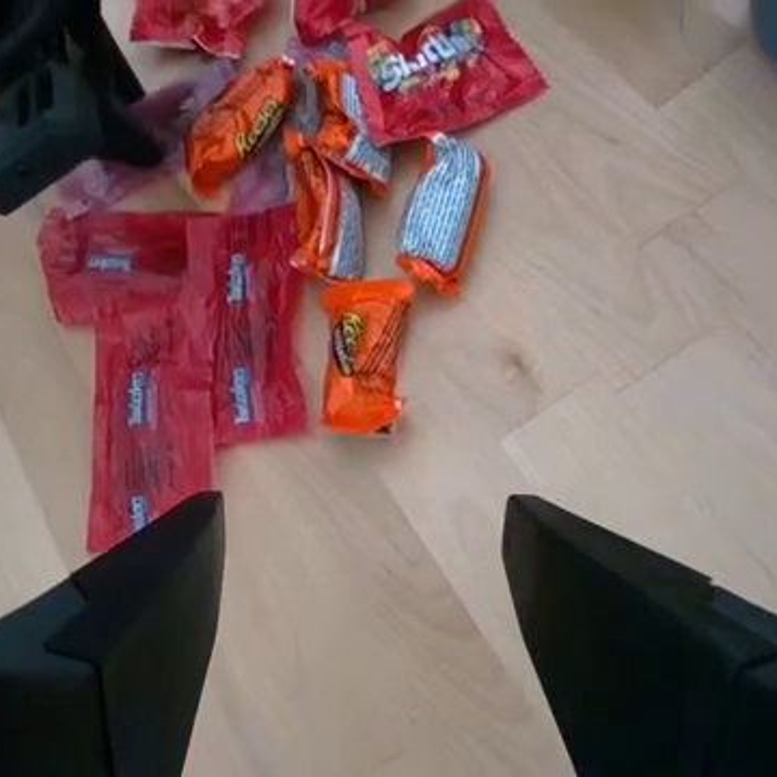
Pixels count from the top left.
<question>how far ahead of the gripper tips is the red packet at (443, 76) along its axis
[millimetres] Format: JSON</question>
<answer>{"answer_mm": 247}</answer>
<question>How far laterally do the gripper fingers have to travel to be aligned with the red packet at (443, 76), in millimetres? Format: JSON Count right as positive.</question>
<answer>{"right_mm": 53}</answer>
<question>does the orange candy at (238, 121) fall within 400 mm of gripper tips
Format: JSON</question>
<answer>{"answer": true}</answer>
